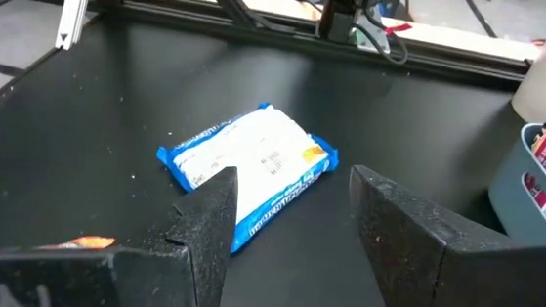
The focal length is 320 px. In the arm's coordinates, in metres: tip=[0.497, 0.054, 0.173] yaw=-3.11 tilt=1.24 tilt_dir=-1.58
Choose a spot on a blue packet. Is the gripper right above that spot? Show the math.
Blue packet: pixel (249, 164)
Spot straight below the gripper: below the image
Error right in the image ≈ -0.016 m
Error up in the image ≈ 0.132 m
Image right, in the arm's axes = (cos(yaw), sin(yaw)) = (cos(-3.11), sin(-3.11)) = (-1.000, -0.032)
Image up, in the arm's axes = (-sin(yaw), cos(yaw)) = (0.032, -1.000)
Move = error right * image right + error up * image up = -0.016 * (-1.000, -0.032) + 0.132 * (0.032, -1.000) = (0.020, -0.131) m
Goal = tip + move = (0.497, 0.054) + (0.020, -0.131) = (0.517, -0.077) m
Length of the move = sqrt(0.020^2 + (-0.131)^2) = 0.133 m
Lined up (within 0.02 m)? 0.133 >= 0.02, so no
